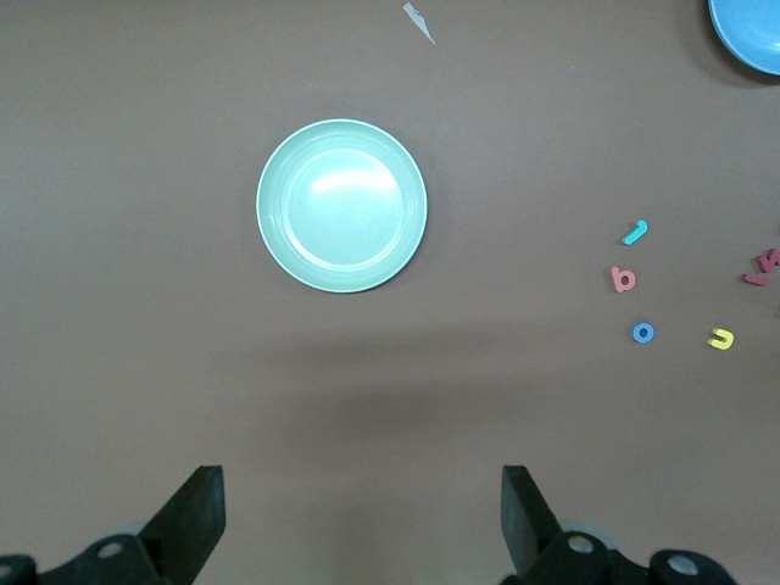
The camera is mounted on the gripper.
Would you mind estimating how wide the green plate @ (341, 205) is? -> around 197 millimeters
